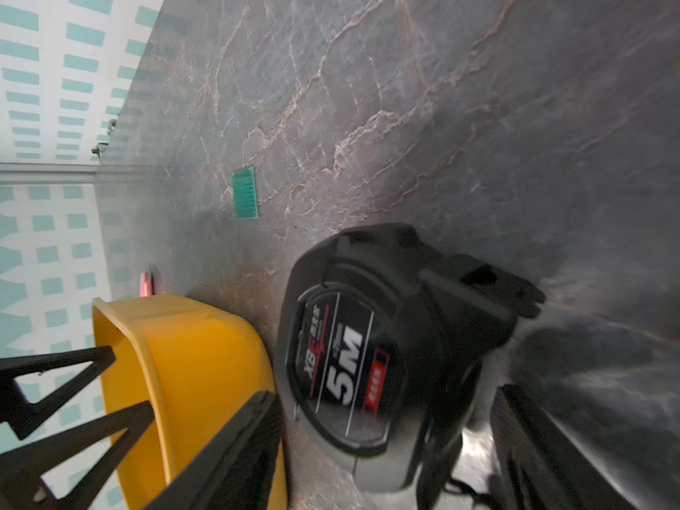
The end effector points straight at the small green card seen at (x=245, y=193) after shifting 0.094 m left and 0.014 m up.
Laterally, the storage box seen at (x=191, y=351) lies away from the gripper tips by 0.110 m left.
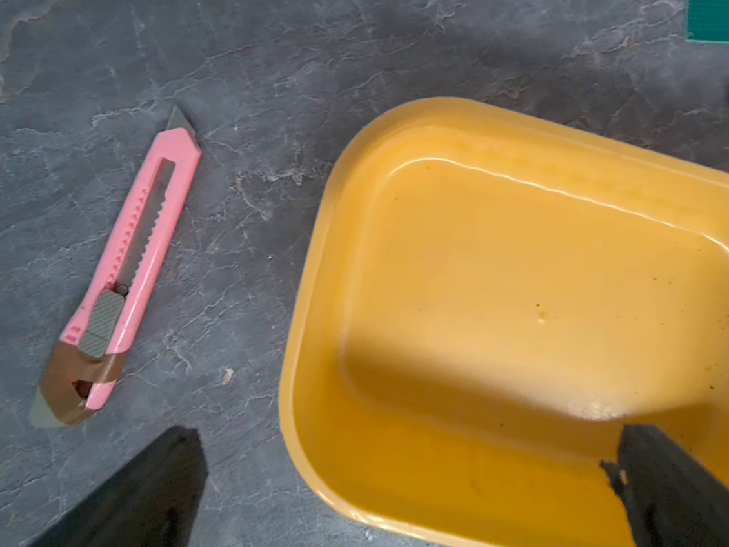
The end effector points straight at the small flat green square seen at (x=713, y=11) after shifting 0.171 m right and 0.073 m up.
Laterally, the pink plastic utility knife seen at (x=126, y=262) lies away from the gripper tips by 0.140 m left.
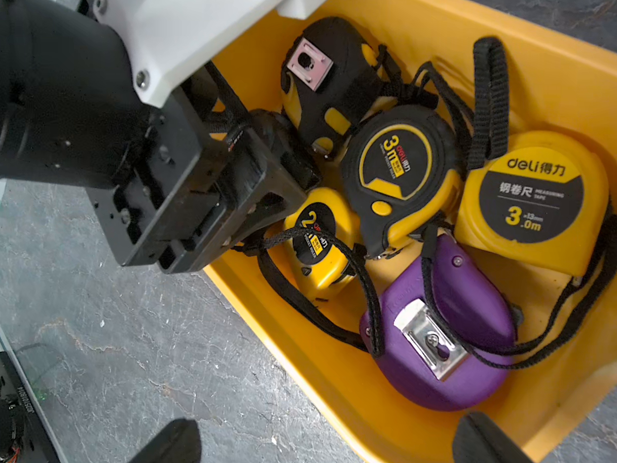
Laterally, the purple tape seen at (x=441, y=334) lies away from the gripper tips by 0.053 m right.
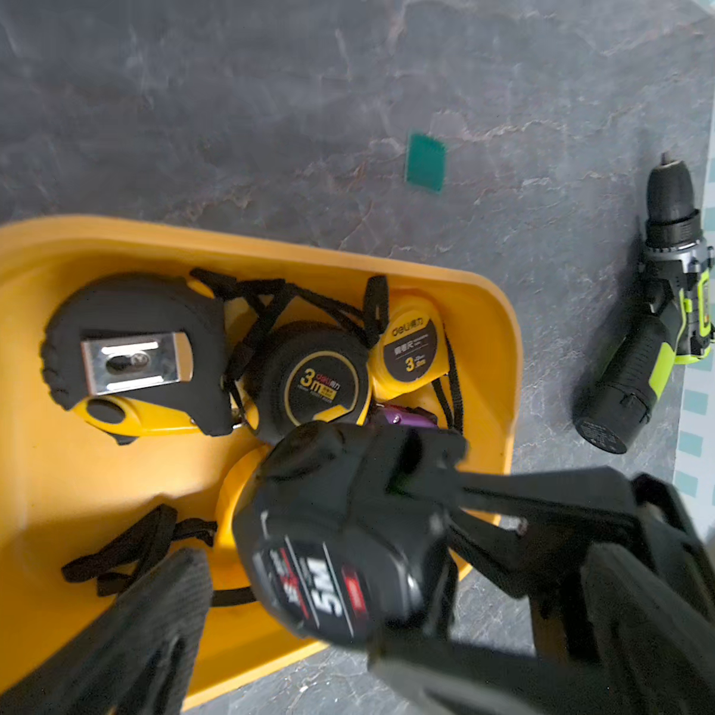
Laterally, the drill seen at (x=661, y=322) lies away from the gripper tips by 0.257 m right.
